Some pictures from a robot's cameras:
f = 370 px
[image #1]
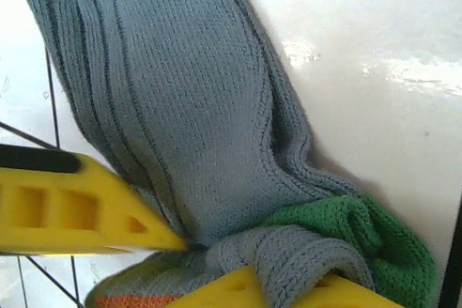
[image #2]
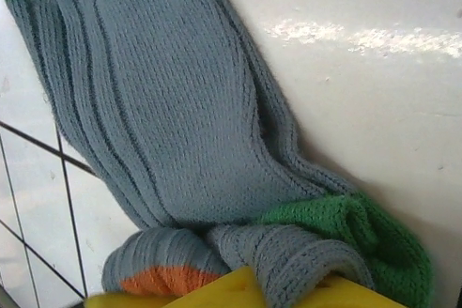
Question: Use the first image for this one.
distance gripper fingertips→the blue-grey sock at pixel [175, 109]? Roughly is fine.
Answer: 6cm

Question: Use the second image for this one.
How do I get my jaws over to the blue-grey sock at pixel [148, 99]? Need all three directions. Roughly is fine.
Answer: left 4cm / up 3cm / forward 5cm

